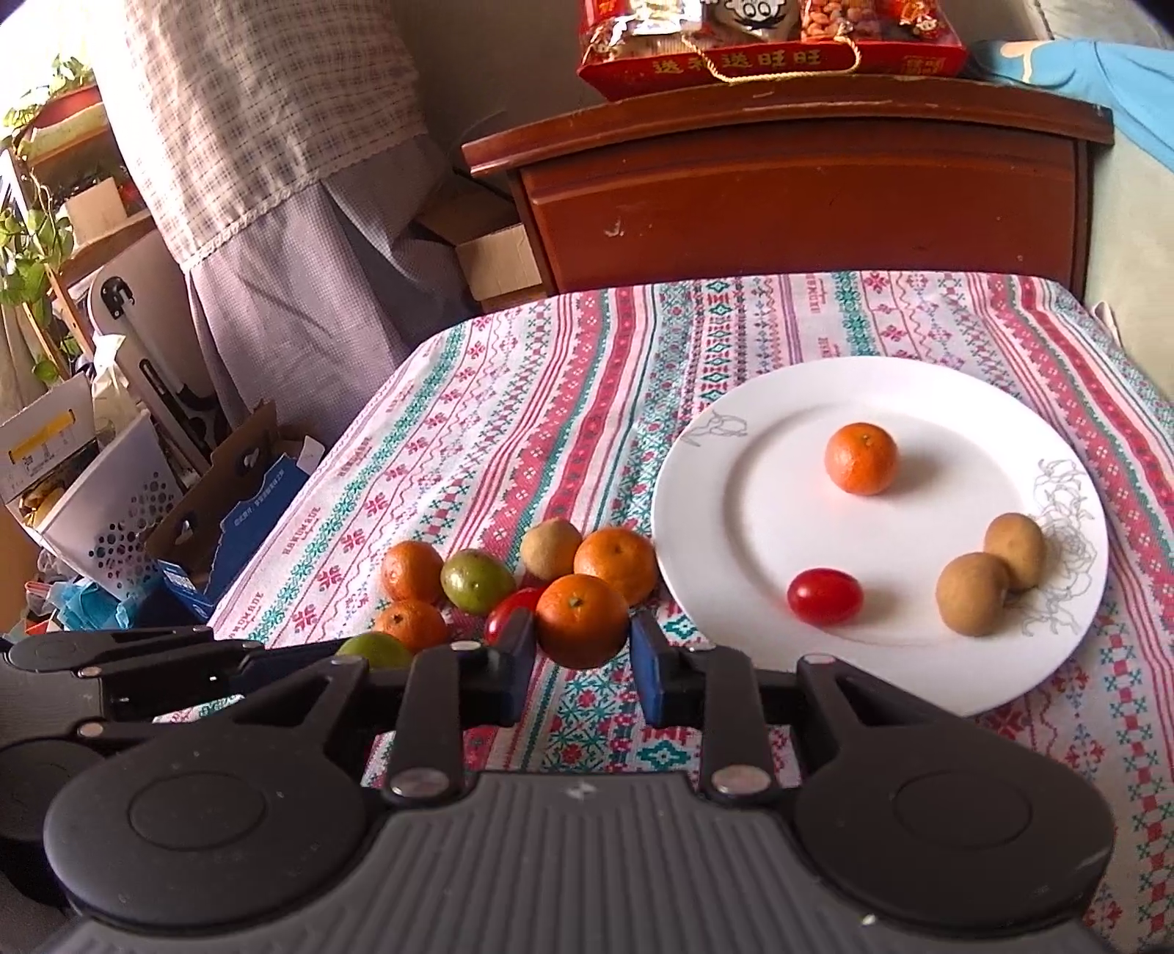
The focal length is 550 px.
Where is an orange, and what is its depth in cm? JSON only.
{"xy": [580, 617], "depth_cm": 13.6}
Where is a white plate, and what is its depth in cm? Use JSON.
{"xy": [748, 511], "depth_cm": 22.8}
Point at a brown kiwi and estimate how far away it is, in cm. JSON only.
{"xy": [972, 584], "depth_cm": 14.4}
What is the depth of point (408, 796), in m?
0.054
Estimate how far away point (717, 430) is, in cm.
26.0
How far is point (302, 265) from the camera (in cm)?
50.4
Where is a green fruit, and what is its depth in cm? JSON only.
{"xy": [475, 581], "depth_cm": 22.0}
